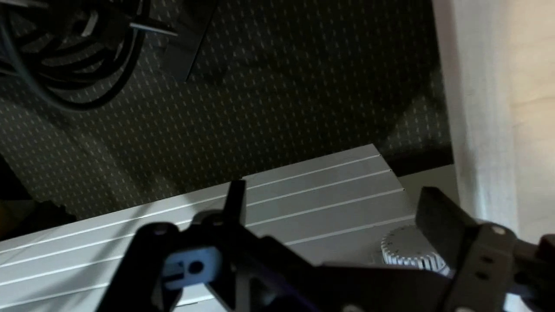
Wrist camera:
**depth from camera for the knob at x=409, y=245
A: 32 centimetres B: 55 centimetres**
A: 32 centimetres

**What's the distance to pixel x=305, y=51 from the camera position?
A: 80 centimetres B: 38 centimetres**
A: 80 centimetres

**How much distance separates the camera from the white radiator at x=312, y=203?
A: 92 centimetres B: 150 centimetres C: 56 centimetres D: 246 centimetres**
C: 56 centimetres

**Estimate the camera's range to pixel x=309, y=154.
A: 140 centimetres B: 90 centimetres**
B: 90 centimetres

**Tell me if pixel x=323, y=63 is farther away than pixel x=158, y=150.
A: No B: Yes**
A: No

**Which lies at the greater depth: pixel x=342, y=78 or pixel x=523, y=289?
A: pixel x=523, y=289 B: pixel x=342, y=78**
B: pixel x=342, y=78

